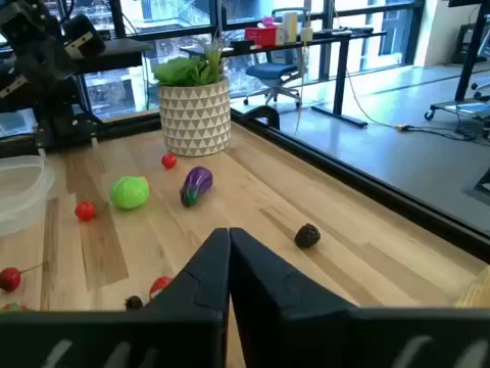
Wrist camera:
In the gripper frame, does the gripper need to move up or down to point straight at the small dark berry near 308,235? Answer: down
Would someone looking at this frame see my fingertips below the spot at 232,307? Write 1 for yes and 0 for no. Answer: 0
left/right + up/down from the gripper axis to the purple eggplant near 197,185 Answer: left 1.4 centimetres, down 10.5 centimetres
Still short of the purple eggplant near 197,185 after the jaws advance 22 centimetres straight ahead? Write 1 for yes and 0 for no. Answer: 1
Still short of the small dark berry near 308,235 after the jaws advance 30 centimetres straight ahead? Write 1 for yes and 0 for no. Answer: 0
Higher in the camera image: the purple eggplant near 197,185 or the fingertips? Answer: the purple eggplant near 197,185
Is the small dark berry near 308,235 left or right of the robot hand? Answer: right
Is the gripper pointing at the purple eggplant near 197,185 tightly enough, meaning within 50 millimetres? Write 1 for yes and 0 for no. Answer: 0
